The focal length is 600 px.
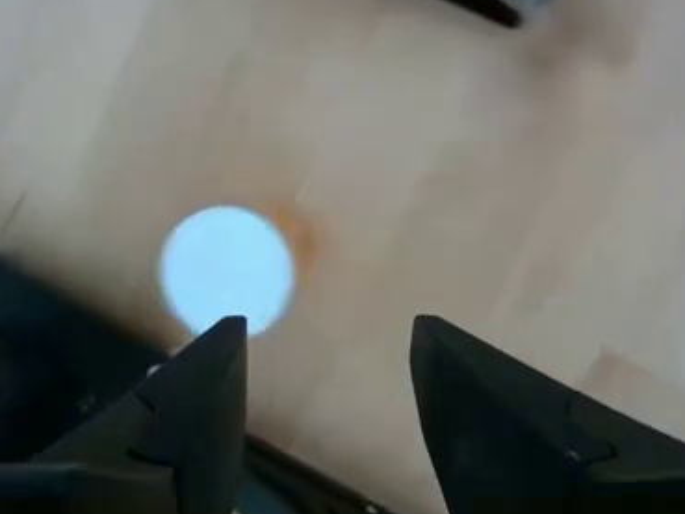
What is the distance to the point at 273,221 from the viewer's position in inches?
10.20

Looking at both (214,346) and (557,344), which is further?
(557,344)

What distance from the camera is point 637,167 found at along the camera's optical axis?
0.245 metres

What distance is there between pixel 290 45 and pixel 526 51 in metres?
0.093

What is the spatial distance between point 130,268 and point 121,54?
0.096 m

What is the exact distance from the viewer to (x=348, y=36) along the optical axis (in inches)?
9.64

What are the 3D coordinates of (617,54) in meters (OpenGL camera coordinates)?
(0.103, 0.077, -0.239)

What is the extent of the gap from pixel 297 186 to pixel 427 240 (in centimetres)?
5.9

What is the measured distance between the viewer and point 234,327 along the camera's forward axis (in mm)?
97

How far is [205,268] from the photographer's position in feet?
0.637

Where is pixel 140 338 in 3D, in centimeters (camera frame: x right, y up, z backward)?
(-8.7, -3.5, -25.0)

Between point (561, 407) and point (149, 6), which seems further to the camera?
point (149, 6)

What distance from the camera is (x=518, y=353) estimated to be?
0.260 metres

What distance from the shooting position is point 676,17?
23.5 cm

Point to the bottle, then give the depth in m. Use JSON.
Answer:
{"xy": [227, 268], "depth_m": 0.194}

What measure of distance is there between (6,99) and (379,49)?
17.1 centimetres

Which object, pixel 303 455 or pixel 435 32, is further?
pixel 303 455

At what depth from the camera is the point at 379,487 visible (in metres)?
0.273
